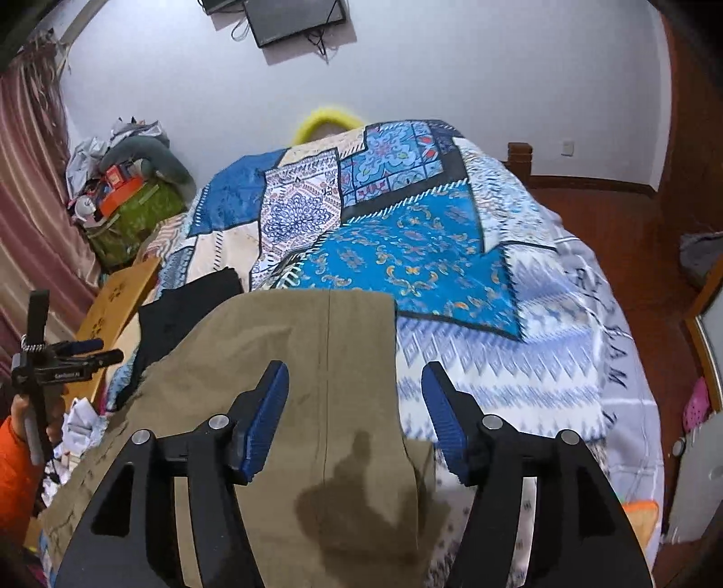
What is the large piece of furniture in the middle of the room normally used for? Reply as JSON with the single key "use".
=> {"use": "sleeping"}
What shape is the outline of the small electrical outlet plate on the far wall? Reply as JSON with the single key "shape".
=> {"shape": "rectangle"}
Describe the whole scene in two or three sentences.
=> This is a bedroom with pale walls, a reddish-brown floor and a bed covered in a blue and white patchwork-patterned spread. A plain brown cloth lies over the near part of the bed, with a smaller black cloth beside it. Black gripper jaws with blue pads reach in from the bottom, and a hand with an orange sleeve holds another black device at the left.
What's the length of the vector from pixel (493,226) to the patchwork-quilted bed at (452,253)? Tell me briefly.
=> Straight-line distance, pixel (493,226) to the patchwork-quilted bed at (452,253): 7.3 centimeters.
